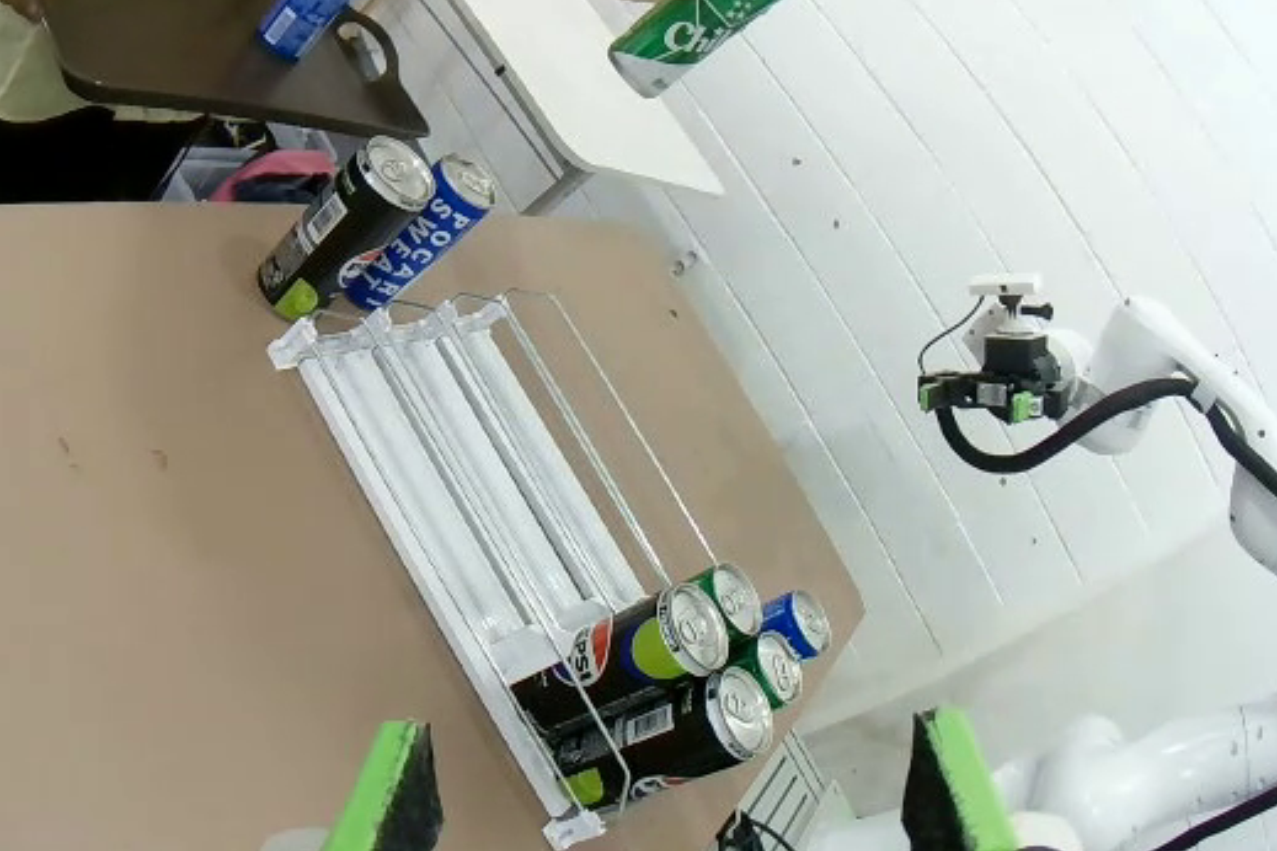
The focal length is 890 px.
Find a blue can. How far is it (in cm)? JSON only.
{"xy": [468, 190], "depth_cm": 59.2}
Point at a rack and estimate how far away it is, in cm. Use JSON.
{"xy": [439, 399], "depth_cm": 66.3}
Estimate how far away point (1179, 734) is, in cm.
70.5
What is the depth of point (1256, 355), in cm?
139.8
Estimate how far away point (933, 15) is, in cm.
165.6
